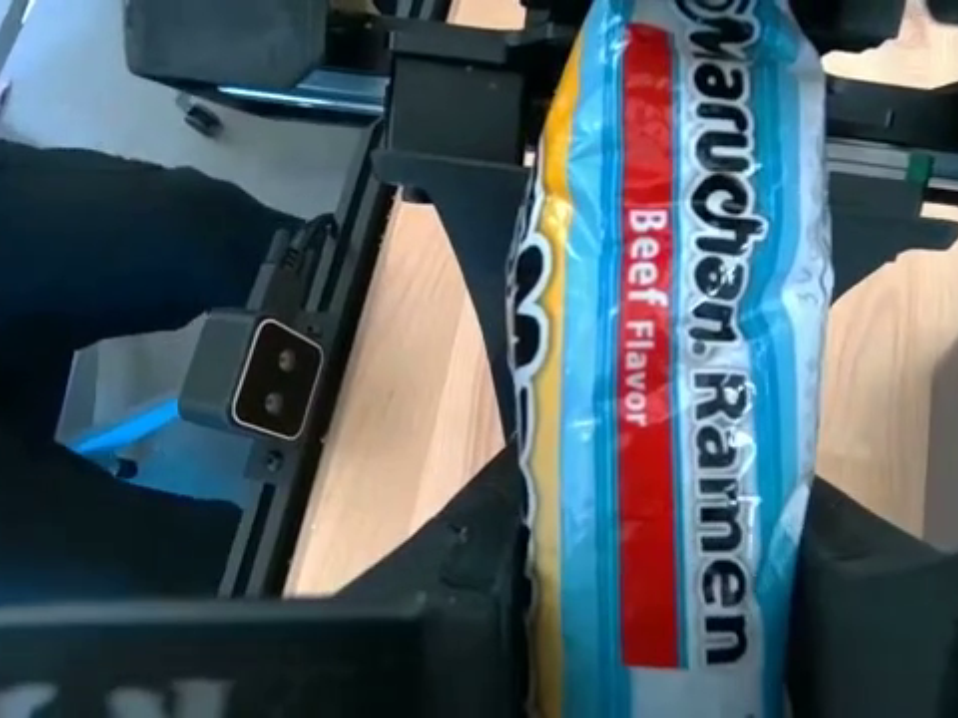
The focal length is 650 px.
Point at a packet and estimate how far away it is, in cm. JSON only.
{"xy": [671, 272], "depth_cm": 7.1}
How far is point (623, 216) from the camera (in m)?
0.073
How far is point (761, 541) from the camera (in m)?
0.068
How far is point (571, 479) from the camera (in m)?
0.070
